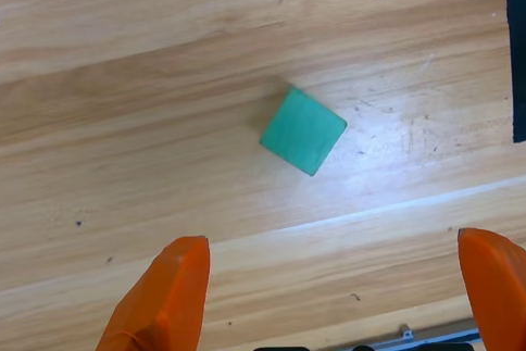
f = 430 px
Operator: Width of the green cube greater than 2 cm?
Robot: yes
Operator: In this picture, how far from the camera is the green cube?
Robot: 26.0 cm
